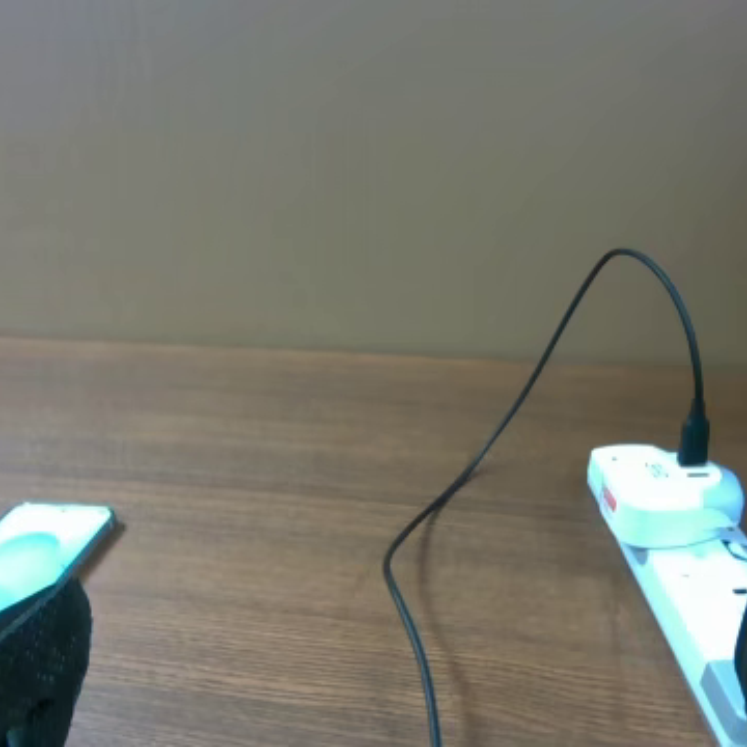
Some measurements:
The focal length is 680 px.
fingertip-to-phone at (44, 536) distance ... 371 mm
